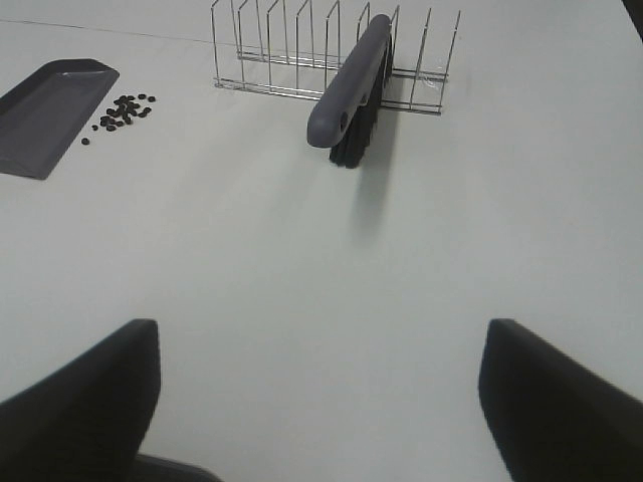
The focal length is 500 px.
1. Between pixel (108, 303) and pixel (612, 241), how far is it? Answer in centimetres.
~46 cm
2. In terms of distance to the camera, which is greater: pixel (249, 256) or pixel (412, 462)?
Pixel (249, 256)
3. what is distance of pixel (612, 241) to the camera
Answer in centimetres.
~48 cm
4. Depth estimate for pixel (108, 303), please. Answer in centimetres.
~43 cm
